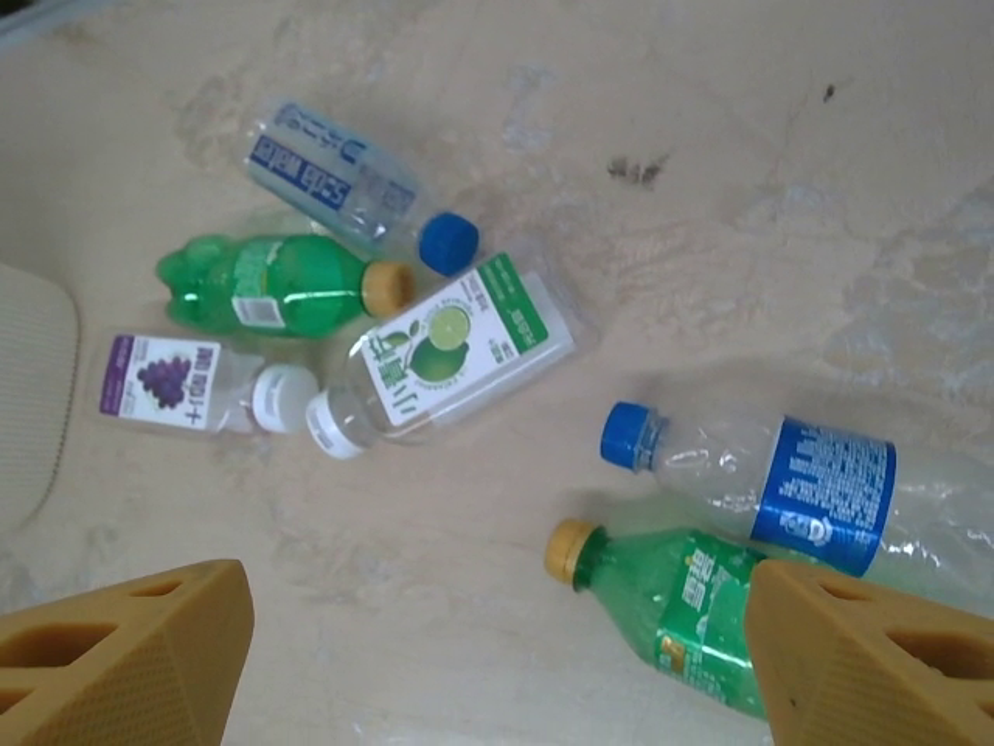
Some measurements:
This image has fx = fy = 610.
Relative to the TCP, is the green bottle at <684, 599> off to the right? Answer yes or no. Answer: yes
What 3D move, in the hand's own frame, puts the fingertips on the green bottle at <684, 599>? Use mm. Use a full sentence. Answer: Using the gripper's own axes, the move from the fingertips to the green bottle at <684, 599> is 74 mm right, 118 mm down and 107 mm forward.
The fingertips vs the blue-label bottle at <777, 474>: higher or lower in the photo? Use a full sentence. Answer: In the photo, the fingertips appear lower than the blue-label bottle at <777, 474>.
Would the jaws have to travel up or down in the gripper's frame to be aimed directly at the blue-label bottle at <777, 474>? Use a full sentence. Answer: To aim directly at the blue-label bottle at <777, 474>, the end effector must shift, in its own frame, down.
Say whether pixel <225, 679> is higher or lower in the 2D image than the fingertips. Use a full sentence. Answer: Pixel <225, 679> is lower in the 2D image.
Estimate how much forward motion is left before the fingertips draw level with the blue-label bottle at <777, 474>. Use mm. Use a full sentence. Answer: Counting only the direction the gripper points, the blue-label bottle at <777, 474> is ahead of the jaw tips by 125 mm.
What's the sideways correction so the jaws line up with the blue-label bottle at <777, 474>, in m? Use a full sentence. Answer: The left/right displacement of the blue-label bottle at <777, 474> relative to the tool tip is 0.108 m right.
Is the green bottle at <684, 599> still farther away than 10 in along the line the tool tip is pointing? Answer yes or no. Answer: no
